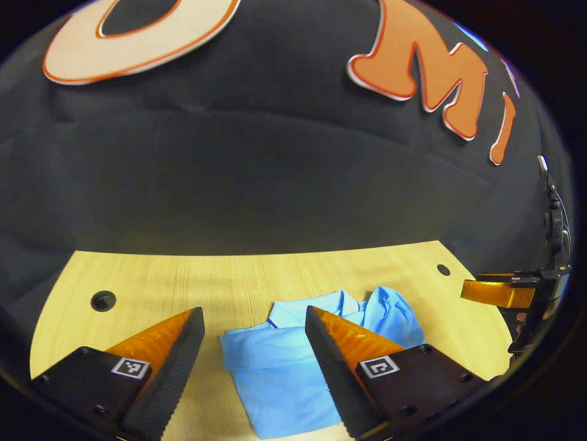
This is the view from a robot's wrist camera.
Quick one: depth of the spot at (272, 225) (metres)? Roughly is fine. Looks like 0.37 metres.
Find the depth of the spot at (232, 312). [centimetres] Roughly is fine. Roughly 32 centimetres from the viewpoint.
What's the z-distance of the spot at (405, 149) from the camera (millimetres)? 313 millimetres or so.
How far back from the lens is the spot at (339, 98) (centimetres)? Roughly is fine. Around 23 centimetres.
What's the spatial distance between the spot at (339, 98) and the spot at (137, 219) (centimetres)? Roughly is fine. Close to 36 centimetres.
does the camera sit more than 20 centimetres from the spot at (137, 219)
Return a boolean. True
